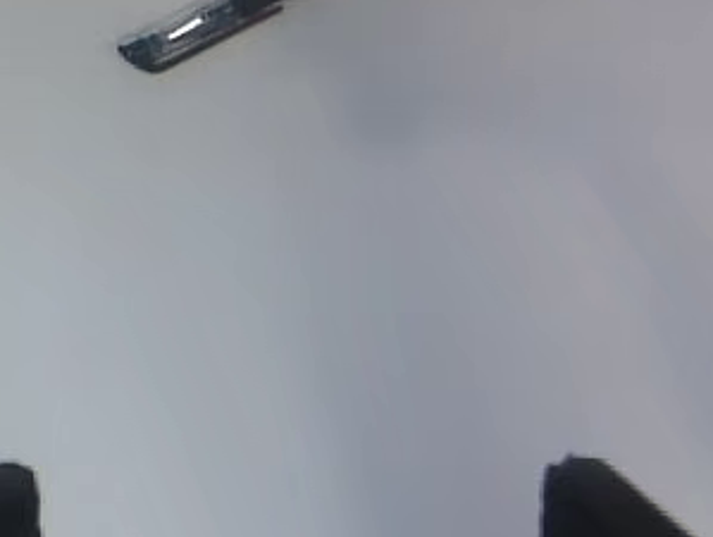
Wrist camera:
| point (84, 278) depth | 34.8 cm. |
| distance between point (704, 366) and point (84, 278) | 19.1 cm. |
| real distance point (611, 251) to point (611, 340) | 2.7 cm. |
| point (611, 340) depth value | 36.8 cm. |
